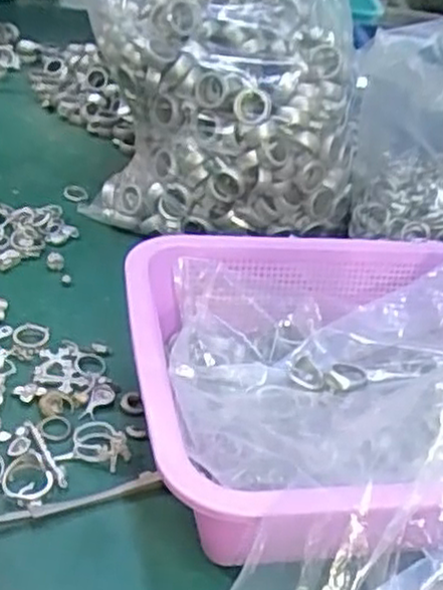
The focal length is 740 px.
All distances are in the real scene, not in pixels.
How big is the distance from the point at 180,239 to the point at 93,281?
123 mm

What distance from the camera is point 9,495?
37.3cm

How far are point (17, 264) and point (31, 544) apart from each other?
9.68 inches

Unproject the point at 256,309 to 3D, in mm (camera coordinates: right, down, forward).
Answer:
(22, 9, 461)

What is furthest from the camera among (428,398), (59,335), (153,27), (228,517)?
(153,27)

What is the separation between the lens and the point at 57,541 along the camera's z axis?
0.358 meters

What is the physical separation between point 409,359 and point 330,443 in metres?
0.089

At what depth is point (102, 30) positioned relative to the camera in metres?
0.577

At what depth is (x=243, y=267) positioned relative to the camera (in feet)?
1.529

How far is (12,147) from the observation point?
2.411 ft

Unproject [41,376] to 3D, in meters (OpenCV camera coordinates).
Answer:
(-0.111, 0.050, 0.454)

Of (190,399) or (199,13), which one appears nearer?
(190,399)

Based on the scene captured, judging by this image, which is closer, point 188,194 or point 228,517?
point 228,517

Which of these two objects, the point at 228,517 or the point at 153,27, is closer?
the point at 228,517

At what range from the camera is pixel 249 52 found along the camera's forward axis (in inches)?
21.90

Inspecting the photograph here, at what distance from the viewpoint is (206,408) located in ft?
1.247

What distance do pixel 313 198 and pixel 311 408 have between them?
221 millimetres

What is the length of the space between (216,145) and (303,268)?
12.8 cm

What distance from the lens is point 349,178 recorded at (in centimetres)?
60.7

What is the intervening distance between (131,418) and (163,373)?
8.3 centimetres

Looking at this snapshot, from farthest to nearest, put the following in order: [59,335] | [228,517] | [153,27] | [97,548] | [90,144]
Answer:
[90,144], [153,27], [59,335], [97,548], [228,517]

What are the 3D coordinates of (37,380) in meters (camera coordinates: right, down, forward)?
(-0.112, 0.052, 0.451)

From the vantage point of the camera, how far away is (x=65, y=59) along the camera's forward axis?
871 mm
